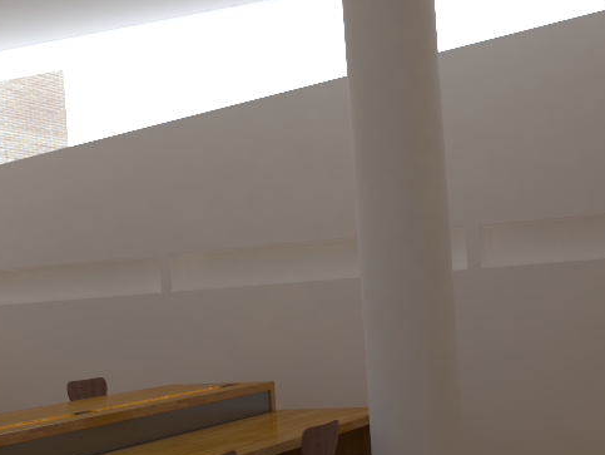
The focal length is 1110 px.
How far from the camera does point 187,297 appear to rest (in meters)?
7.60

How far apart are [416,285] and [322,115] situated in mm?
2517

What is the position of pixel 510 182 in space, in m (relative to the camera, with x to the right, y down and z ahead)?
(1.25, -0.27, 6.66)

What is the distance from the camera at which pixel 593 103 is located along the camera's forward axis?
647 centimetres

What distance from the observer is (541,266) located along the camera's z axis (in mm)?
6555

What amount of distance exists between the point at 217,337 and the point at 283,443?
2486 mm

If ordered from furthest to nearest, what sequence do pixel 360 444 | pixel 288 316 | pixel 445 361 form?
pixel 288 316, pixel 360 444, pixel 445 361

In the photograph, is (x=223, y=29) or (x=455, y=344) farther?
(x=223, y=29)

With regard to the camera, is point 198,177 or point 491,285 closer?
point 491,285

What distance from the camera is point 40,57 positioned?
8.34m

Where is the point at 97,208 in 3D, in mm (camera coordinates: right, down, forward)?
(-1448, -127, 7938)

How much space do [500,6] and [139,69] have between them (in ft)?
8.56

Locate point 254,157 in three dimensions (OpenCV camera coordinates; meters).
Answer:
(-0.31, -0.46, 7.41)

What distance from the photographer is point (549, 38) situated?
6596 mm

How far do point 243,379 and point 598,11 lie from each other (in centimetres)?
321

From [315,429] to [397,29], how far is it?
1802 mm

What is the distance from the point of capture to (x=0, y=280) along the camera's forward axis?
857cm

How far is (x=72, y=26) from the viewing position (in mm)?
7859

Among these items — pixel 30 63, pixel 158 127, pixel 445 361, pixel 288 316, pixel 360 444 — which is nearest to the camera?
pixel 445 361

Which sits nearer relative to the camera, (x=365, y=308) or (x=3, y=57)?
(x=365, y=308)

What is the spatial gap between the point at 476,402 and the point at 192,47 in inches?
123

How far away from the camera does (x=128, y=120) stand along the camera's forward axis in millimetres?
7997

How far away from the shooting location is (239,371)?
7.40 metres
